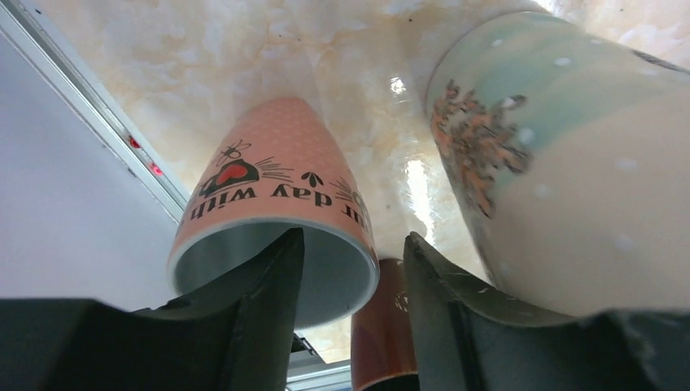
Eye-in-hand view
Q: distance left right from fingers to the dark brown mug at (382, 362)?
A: Close to 0.018 meters right.
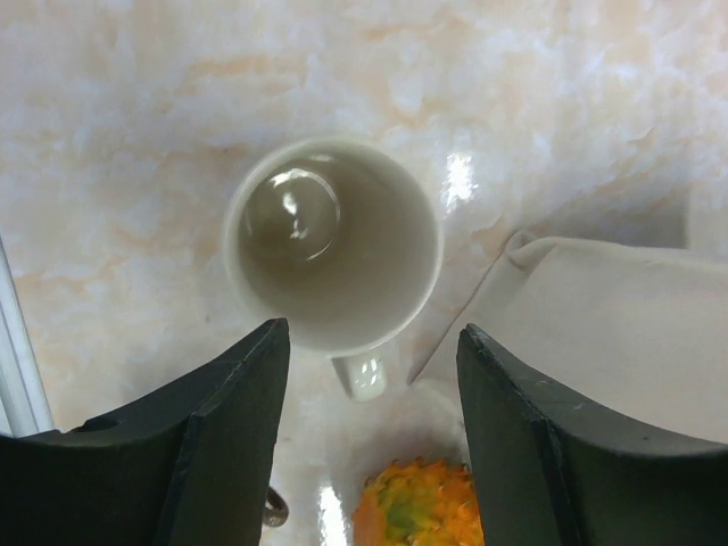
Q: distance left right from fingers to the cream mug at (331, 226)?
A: Close to 0.026 meters left.
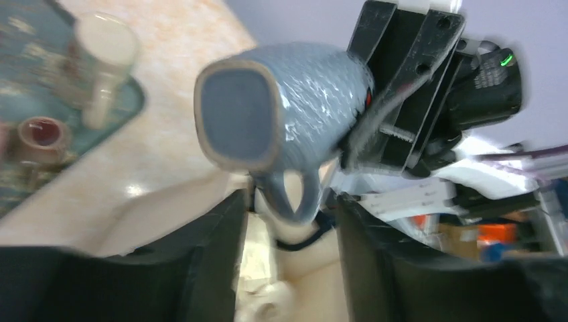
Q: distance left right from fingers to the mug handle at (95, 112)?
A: Close to 0.271 meters left.
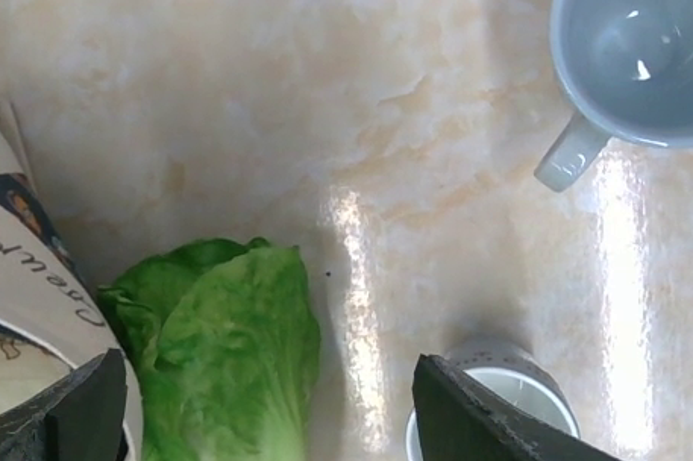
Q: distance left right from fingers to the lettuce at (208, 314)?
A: Close to 0.031 meters left.
